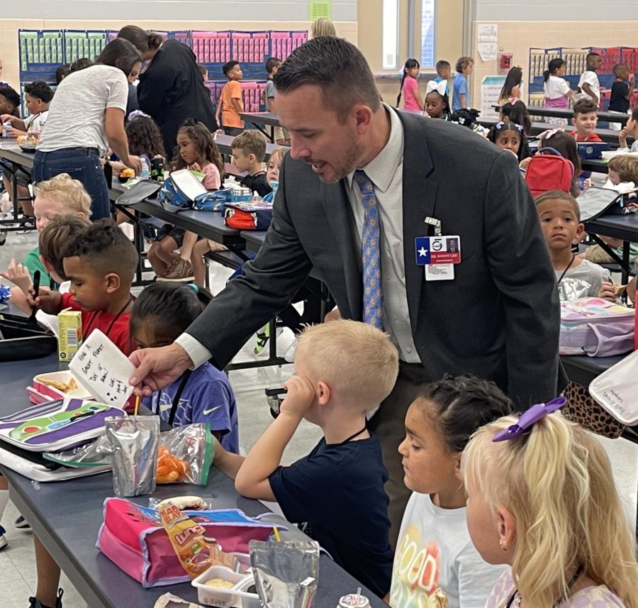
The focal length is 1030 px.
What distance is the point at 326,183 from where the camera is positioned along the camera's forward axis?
229cm

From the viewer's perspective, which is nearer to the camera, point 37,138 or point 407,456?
point 407,456

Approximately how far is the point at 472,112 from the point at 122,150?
5547 mm

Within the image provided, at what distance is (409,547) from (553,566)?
68 centimetres

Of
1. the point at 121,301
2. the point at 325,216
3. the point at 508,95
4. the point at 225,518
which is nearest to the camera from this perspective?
the point at 225,518

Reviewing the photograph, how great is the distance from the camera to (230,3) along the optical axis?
14.5 m

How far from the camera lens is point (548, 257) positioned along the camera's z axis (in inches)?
86.4

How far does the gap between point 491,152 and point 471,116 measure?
26.8 feet

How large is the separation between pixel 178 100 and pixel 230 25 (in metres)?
6.83

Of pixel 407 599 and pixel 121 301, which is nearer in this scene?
pixel 407 599

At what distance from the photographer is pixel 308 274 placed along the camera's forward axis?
267 cm

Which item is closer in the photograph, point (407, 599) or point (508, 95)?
point (407, 599)

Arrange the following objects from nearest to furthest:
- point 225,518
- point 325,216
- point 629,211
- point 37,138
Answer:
point 225,518 → point 325,216 → point 629,211 → point 37,138

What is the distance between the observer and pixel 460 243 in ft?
7.24

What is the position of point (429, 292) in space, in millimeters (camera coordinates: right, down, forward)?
(244, -25, 2268)

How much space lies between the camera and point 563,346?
3184 millimetres

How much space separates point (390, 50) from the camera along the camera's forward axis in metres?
16.5

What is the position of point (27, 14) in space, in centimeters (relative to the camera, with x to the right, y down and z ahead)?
(-371, -368, 1310)

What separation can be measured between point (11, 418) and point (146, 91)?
6034 millimetres

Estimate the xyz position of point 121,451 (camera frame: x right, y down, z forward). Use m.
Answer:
(-0.39, 0.29, 2.02)

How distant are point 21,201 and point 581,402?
7.08m

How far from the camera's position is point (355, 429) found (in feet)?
7.20

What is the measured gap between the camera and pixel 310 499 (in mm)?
2105
